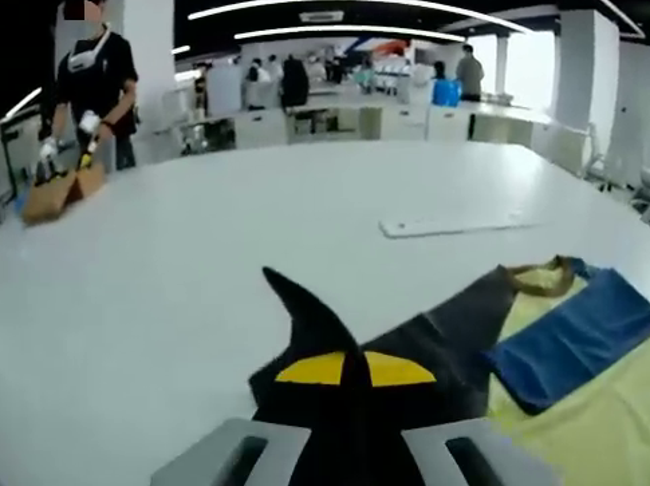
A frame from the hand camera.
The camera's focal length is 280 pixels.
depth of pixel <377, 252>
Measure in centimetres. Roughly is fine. 38 centimetres
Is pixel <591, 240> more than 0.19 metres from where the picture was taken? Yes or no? Yes
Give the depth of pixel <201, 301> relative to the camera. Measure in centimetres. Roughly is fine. 32 centimetres
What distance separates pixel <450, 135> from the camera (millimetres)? 2145 millimetres
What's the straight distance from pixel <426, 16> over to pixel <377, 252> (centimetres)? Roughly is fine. 668 centimetres
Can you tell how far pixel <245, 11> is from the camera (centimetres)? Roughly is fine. 386 centimetres
